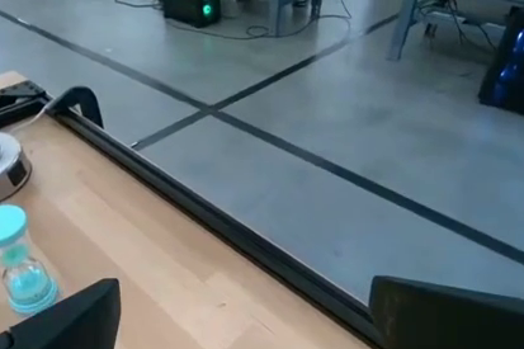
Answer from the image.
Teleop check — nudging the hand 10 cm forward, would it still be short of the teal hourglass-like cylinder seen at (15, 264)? yes
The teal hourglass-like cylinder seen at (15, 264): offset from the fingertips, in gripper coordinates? The gripper should go 0.181 m left, 0.100 m down and 0.226 m forward.
